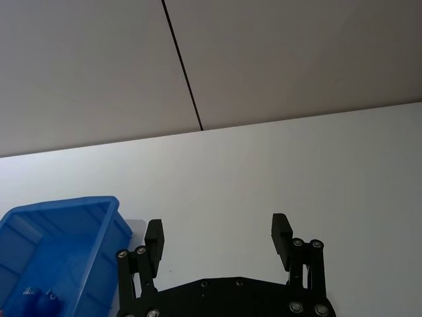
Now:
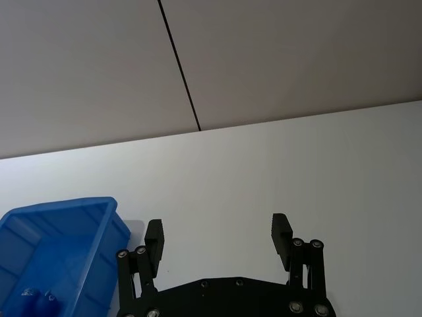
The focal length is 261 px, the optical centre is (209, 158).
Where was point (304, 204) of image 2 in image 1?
[306, 205]
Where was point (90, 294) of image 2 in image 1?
[91, 294]
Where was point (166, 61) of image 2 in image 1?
[169, 60]
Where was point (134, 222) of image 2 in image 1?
[136, 222]
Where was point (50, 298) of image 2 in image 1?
[51, 297]
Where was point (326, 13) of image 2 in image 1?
[330, 13]
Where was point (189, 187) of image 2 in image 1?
[191, 187]
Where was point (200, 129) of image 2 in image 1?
[202, 128]
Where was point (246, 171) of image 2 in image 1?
[249, 171]
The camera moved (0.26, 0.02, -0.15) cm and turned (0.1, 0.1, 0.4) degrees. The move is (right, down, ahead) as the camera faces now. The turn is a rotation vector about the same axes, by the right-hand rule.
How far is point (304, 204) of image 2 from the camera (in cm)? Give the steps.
Match in image 1: (306, 205)
Lens distortion: small
Without the rotation = (306, 205) rotated by (-0.1, -0.1, -0.4) degrees = (306, 205)
Disparity in x = 306 - 304 = 2 px, too small to triangulate
Estimated depth ≈ 36.9 cm
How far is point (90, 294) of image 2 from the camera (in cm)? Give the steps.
Match in image 1: (91, 294)
Lens distortion: small
Without the rotation = (91, 294) rotated by (-0.1, -0.1, -0.4) degrees = (91, 296)
Disparity in y = 296 - 294 = 2 px, too small to triangulate
Estimated depth ≈ 28.6 cm
